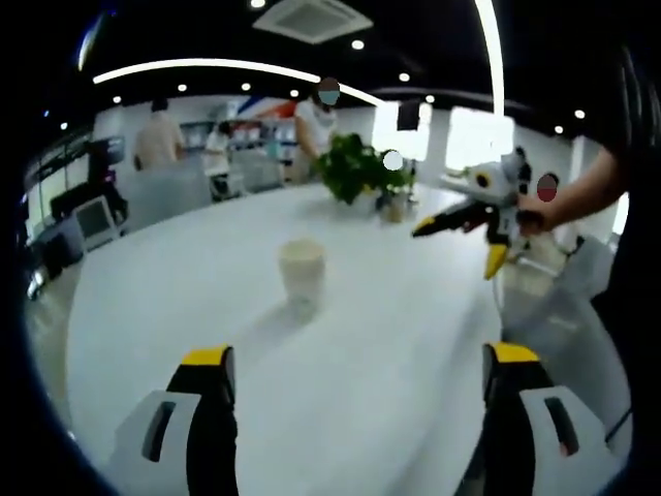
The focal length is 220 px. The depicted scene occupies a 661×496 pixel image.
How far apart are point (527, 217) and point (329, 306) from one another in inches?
14.29

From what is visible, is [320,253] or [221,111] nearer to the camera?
[320,253]

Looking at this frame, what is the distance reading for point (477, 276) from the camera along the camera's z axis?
510 mm

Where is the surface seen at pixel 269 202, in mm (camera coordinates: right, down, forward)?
(-408, -253, 984)

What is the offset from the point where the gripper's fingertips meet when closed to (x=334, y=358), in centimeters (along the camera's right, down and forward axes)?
(-2.5, 9.4, 15.9)

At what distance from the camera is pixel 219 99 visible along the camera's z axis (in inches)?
128.96

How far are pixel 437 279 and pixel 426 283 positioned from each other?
3.9cm

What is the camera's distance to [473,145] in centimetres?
385.3

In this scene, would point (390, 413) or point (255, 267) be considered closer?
point (390, 413)

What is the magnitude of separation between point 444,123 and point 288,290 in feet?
17.05

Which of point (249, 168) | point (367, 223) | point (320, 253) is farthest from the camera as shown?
point (249, 168)

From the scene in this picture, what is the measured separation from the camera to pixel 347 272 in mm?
489

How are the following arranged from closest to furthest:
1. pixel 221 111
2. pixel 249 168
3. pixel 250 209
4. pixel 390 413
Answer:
pixel 390 413 < pixel 250 209 < pixel 249 168 < pixel 221 111

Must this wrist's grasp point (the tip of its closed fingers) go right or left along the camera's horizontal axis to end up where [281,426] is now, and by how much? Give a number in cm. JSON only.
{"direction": "left", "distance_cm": 7.9}

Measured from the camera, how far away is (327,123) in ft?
4.39

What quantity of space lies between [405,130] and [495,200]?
2.05 metres

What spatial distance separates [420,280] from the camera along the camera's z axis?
48.0 centimetres

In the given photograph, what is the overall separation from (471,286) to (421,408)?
33.8 cm

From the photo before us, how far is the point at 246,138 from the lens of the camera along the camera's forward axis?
3975mm

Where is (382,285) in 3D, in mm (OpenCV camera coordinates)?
(60, 65, 452)

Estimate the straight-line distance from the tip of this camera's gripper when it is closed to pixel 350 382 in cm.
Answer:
16.9

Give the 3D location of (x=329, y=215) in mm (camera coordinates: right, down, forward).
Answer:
(-93, -152, 844)

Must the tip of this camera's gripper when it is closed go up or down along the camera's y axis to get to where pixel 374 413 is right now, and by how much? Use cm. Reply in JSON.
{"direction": "down", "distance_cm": 13.7}

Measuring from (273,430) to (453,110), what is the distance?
5.47 meters

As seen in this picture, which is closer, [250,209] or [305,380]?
[305,380]

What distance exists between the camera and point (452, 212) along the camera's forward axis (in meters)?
0.33

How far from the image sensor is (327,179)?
796 mm
